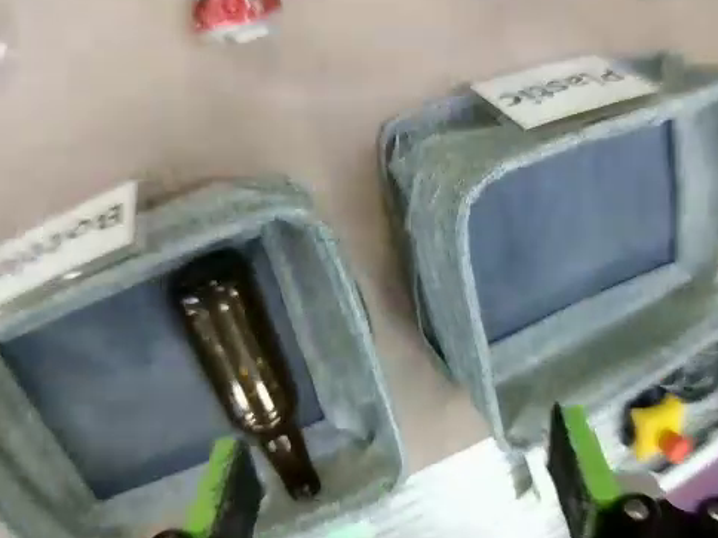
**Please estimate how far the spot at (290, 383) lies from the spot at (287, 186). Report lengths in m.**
0.126 meters

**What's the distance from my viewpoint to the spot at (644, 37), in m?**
0.369 meters

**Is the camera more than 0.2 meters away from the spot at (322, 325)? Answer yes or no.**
Yes

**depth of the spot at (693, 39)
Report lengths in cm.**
37.9 centimeters

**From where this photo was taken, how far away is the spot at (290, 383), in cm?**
34.1 centimeters

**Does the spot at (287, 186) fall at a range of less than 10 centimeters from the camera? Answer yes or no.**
No

